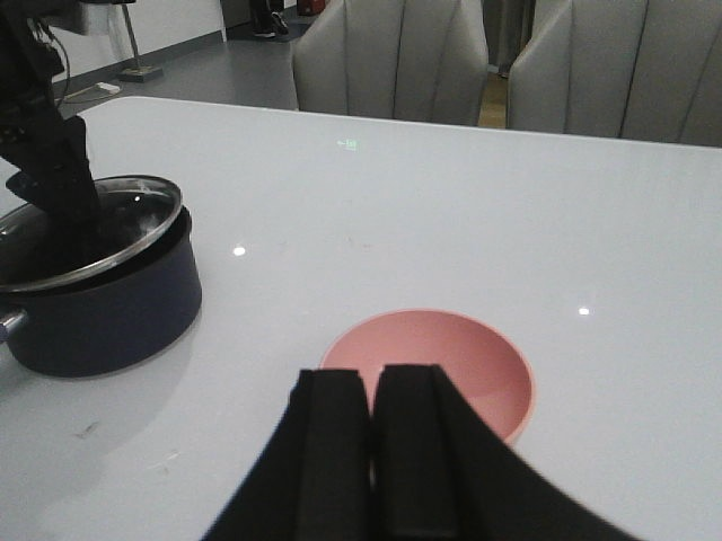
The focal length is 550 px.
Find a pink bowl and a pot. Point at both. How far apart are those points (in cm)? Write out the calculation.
Pink bowl: at (485, 366), depth ≈ 38.6 cm
Pot: at (98, 293), depth ≈ 39.7 cm
Gap across the image ≈ 27.7 cm
Depth gap = 39.7 - 38.6 = 1.1 cm
Distance = √(gap across the image² + depth gap²) = √(27.7² + 1.1²) = 27.7 cm
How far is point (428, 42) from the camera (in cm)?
130.7
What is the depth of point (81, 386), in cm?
43.5
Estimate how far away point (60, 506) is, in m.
0.348
